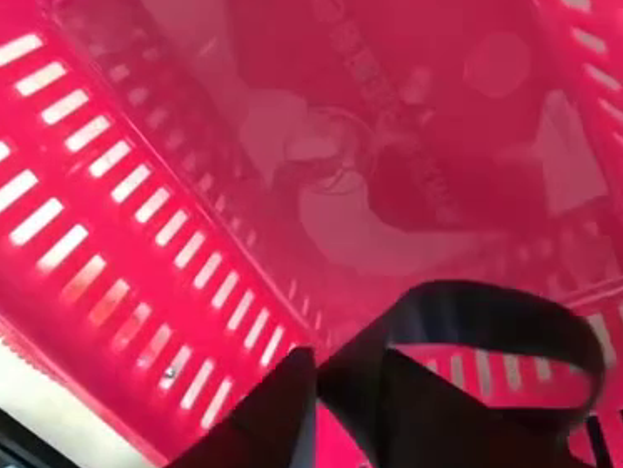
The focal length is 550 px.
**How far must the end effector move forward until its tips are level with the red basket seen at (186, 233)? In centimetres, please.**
3.3

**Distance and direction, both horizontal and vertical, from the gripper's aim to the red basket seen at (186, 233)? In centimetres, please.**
3.9 left, 1.9 up

